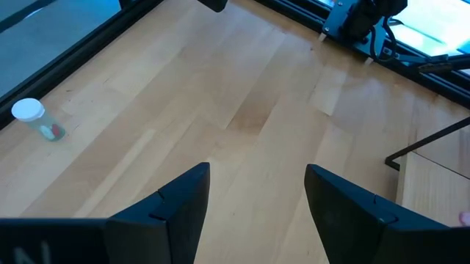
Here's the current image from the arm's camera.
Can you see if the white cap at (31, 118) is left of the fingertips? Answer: yes
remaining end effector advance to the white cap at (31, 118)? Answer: 5.9 in
